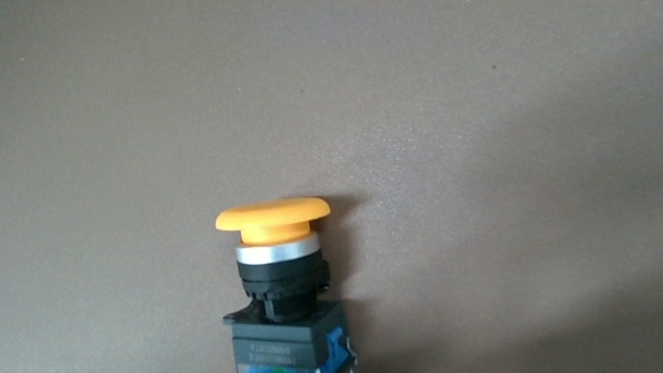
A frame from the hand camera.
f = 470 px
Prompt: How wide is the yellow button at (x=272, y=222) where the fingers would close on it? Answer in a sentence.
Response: Edge to edge, the yellow button at (x=272, y=222) spans 1.5 cm.

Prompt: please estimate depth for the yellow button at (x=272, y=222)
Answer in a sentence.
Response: The distance from the camera to the yellow button at (x=272, y=222) is 15.2 cm.

